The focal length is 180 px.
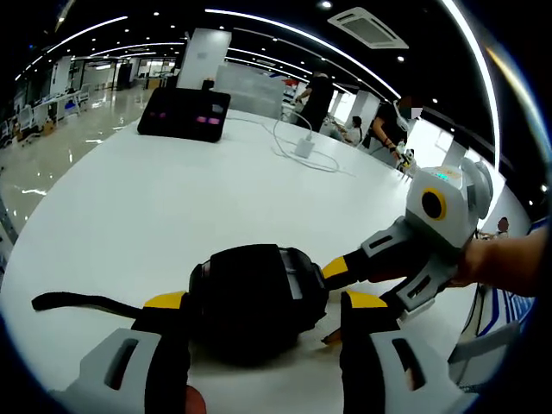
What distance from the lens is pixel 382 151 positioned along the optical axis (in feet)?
4.247

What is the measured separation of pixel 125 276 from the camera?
120 mm

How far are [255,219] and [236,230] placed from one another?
1.44 inches

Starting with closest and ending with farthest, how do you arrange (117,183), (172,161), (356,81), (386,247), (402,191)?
(386,247), (117,183), (172,161), (402,191), (356,81)

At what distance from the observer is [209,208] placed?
0.233 metres

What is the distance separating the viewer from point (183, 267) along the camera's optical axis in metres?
0.155

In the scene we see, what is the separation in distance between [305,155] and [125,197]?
46.0 cm

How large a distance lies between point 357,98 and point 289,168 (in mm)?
6820

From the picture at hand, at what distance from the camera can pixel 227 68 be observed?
2.711 feet

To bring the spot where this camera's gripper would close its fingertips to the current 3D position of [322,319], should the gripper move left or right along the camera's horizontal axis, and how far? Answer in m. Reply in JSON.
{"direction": "right", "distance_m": 0.047}

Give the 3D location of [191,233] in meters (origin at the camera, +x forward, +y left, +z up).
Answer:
(0.192, 0.090, -0.026)

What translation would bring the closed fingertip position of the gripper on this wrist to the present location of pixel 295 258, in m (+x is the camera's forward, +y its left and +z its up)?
(-0.025, -0.009, 0.034)

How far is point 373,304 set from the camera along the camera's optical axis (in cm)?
8.2

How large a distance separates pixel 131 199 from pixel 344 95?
7480 mm

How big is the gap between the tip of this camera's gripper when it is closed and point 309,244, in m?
0.131

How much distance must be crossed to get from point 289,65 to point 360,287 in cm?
690.7

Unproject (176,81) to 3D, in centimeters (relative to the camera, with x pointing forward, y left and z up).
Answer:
(351.3, 255.4, 345.8)

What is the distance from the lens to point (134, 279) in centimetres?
12.3

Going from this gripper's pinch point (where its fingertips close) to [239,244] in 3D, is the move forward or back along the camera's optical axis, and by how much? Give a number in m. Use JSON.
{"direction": "forward", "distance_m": 0.087}

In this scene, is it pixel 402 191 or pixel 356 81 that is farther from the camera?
pixel 356 81

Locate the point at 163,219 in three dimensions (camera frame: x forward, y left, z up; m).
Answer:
(0.191, 0.129, -0.011)

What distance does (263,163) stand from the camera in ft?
1.322

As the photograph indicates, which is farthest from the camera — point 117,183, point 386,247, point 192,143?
point 192,143

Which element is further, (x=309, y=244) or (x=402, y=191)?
(x=402, y=191)

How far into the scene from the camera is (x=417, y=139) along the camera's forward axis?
168.61 inches

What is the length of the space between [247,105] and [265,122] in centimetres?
28.1
